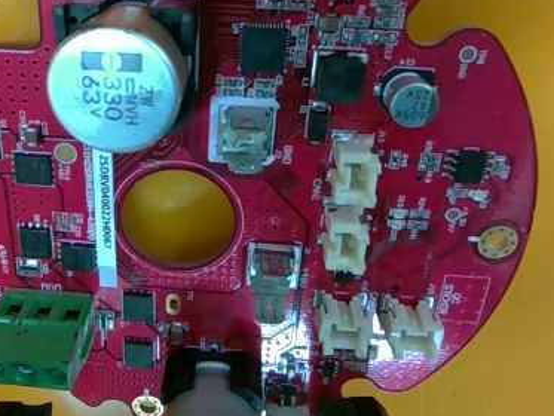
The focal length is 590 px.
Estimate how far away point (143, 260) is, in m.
0.097
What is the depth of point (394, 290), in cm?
9.4
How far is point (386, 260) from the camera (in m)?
0.092
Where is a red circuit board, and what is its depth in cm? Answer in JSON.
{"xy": [480, 94], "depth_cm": 8.0}
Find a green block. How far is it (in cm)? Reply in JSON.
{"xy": [24, 339], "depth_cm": 9.2}
